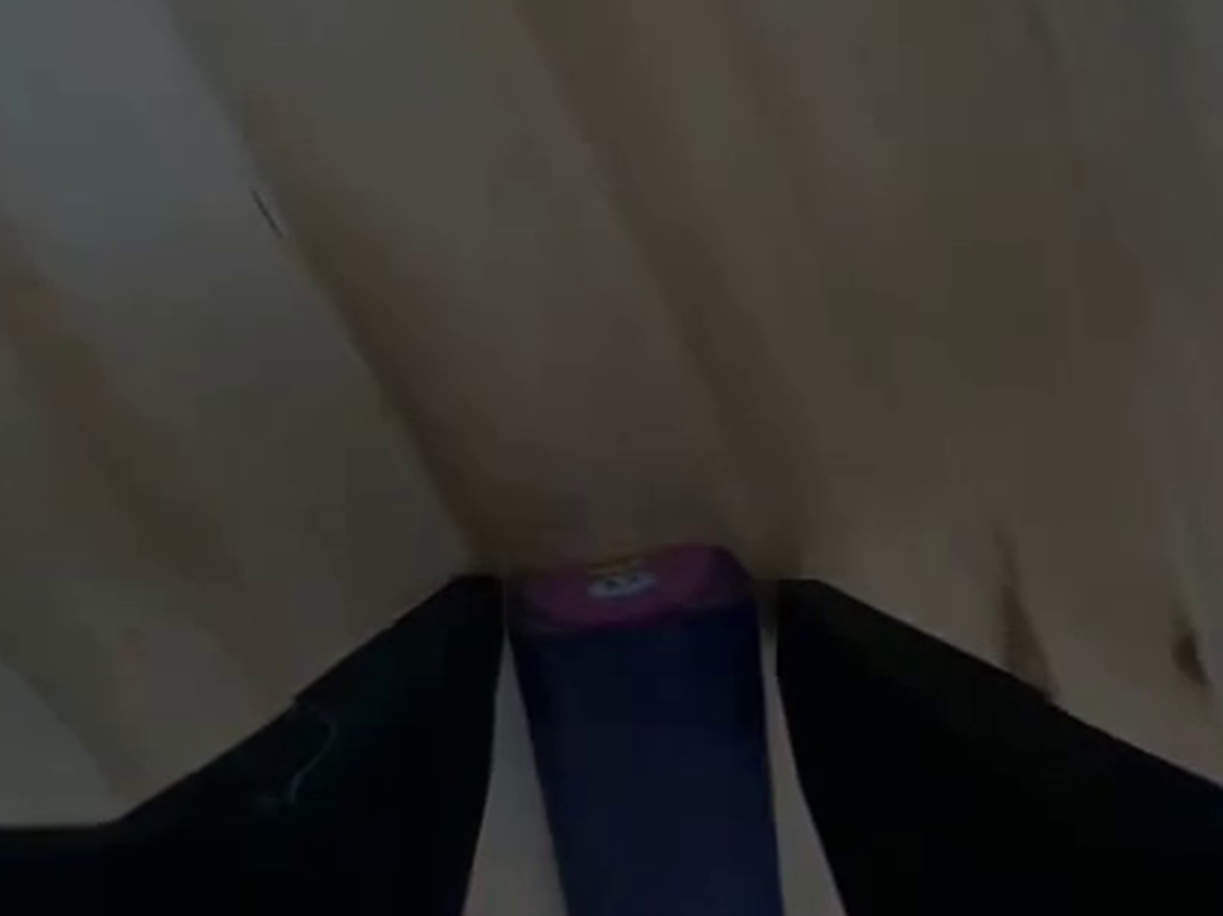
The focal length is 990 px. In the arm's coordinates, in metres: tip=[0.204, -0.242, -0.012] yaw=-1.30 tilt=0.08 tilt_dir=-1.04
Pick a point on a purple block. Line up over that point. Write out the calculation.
Purple block: pixel (623, 696)
Where the gripper would land: (638, 618)
Error right in the picture ≈ -0.004 m
Error up in the picture ≈ -0.003 m
Picture right, in the arm's axes = (cos(yaw), sin(yaw)) = (cos(-1.30), sin(-1.30)) = (0.267, -0.964)
Picture up, in the arm's axes = (-sin(yaw), cos(yaw)) = (0.964, 0.267)
Move = error right · picture right + error up · picture up = -0.004 · (0.267, -0.964) + (-0.003) · (0.964, 0.267) = (-0.004, 0.003) m
Target = tip + move = (0.204, -0.242) + (-0.004, 0.003) = (0.200, -0.239) m
Distance to move = √((-0.004)² + 0.003²) = 0.005 m
Lined up before the move (within 0.02 m)? 0.005 < 0.02, so yes
